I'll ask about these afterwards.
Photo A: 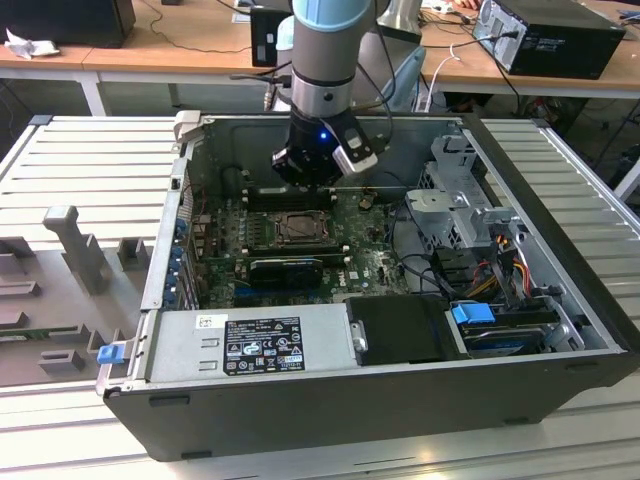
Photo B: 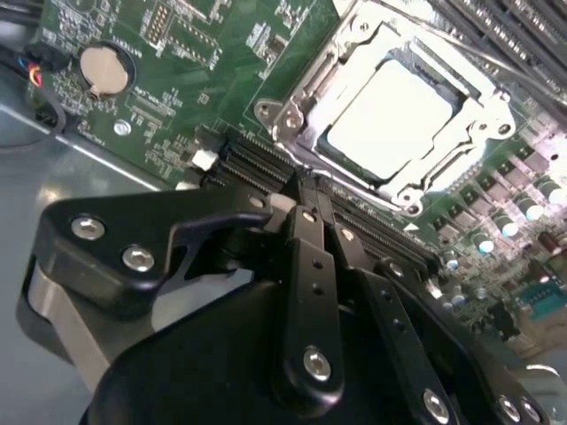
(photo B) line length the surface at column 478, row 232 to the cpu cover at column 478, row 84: 8 centimeters
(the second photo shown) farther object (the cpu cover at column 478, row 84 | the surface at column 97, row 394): the cpu cover at column 478, row 84
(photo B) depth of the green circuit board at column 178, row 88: 16 centimeters
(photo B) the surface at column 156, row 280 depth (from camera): 7 centimeters
